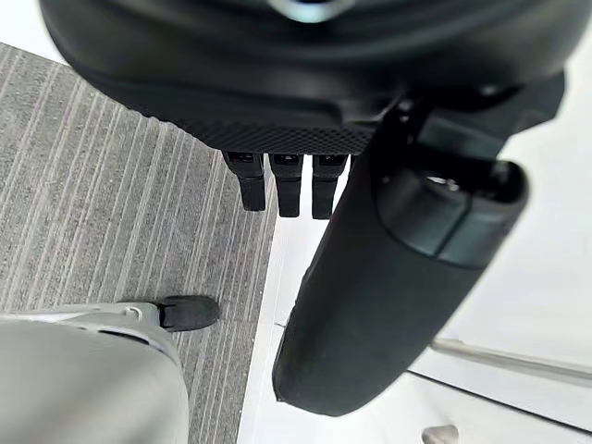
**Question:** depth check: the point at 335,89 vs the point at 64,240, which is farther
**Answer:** point at 64,240

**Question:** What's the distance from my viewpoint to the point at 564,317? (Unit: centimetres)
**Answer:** 16.2

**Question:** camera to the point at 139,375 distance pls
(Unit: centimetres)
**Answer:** 17.9

